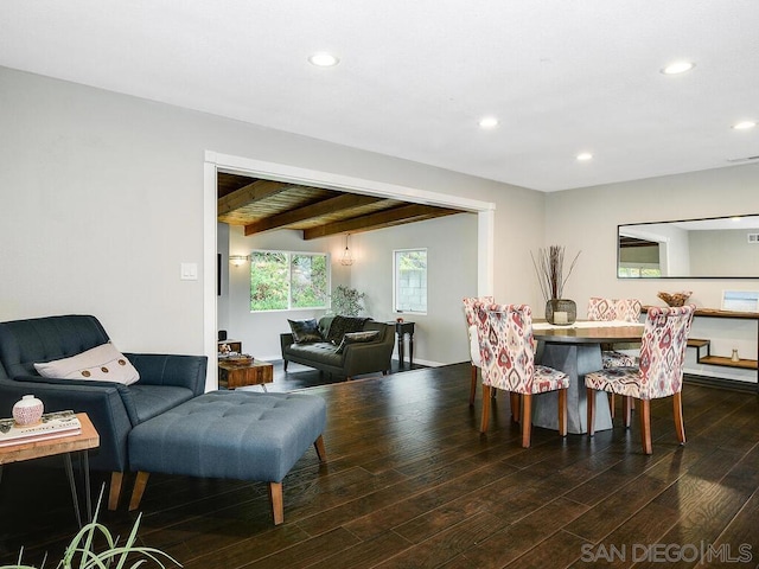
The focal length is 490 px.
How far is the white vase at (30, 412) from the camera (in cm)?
191.1
